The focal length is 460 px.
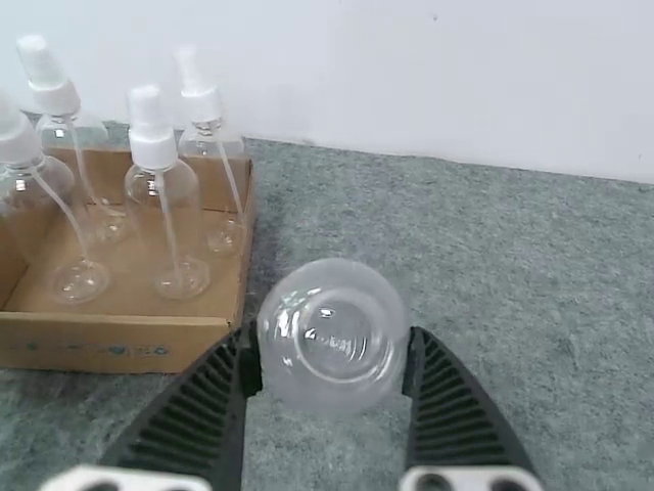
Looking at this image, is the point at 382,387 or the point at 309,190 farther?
the point at 309,190

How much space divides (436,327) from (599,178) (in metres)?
0.264

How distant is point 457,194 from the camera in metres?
0.419

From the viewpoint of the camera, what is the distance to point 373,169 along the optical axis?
17.24 inches

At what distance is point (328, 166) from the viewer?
438mm

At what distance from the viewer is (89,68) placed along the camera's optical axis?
1.418ft

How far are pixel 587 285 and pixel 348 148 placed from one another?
248 mm

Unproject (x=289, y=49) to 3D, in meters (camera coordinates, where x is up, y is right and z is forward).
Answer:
(0.173, -0.041, 0.407)

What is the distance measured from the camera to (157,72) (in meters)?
0.431

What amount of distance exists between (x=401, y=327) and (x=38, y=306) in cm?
27.2

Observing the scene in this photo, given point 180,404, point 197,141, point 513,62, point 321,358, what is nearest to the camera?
point 180,404

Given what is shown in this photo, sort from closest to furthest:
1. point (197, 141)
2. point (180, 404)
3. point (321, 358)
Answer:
point (180, 404) < point (321, 358) < point (197, 141)

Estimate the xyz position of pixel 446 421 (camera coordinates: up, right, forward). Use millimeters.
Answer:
(-35, 22, 92)

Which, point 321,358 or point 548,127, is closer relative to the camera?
point 321,358

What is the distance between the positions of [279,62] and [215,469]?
39.3cm

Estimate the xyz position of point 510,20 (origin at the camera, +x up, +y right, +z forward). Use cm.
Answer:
(18.3, 14.1, 37.5)

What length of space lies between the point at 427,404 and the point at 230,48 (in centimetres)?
39.2

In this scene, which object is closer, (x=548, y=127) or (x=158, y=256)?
(x=158, y=256)

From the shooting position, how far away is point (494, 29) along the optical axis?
0.381 metres

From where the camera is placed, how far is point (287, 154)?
1.465 ft

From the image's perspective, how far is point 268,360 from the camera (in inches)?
4.95

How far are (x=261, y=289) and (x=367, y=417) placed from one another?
115mm

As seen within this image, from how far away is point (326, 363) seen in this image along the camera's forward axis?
0.125m
